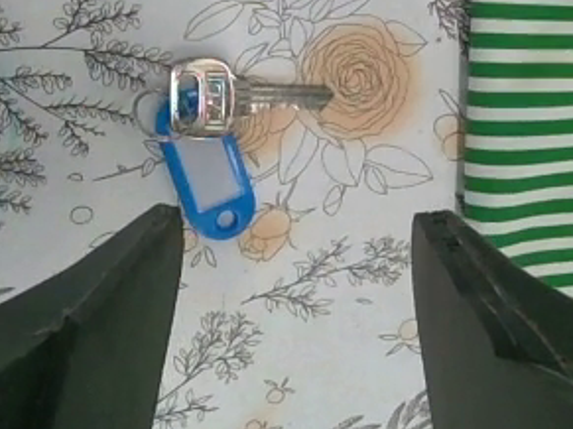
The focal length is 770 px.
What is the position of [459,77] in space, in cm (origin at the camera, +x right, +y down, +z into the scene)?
(5.9, -4.6, 25.5)

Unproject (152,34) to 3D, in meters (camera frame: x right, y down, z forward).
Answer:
(-0.040, -0.054, 0.226)

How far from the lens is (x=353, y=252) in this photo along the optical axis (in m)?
0.26

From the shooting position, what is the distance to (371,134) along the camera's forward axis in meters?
0.25

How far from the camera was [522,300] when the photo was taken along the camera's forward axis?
0.317 feet

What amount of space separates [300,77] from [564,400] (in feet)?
0.61

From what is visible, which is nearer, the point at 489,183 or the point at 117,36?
the point at 117,36

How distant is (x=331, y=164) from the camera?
25.1 centimetres

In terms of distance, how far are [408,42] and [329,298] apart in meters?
0.09

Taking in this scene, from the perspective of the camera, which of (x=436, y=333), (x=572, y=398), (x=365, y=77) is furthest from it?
(x=365, y=77)

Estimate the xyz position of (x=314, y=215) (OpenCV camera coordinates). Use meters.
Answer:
(0.009, 0.000, 0.254)

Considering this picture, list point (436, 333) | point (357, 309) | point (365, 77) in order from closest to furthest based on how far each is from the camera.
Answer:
1. point (436, 333)
2. point (365, 77)
3. point (357, 309)

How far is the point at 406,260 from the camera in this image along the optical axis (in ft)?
0.87

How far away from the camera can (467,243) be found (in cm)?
12.1

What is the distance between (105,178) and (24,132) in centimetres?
2.7

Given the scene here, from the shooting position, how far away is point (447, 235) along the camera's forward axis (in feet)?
0.41

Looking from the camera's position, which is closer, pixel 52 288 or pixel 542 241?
pixel 52 288

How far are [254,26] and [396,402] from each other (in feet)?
0.46

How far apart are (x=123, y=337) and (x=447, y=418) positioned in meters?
0.05

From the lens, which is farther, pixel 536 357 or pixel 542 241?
pixel 542 241

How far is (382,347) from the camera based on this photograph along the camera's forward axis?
27.2cm

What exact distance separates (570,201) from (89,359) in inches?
8.56

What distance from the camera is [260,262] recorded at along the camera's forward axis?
0.25 m
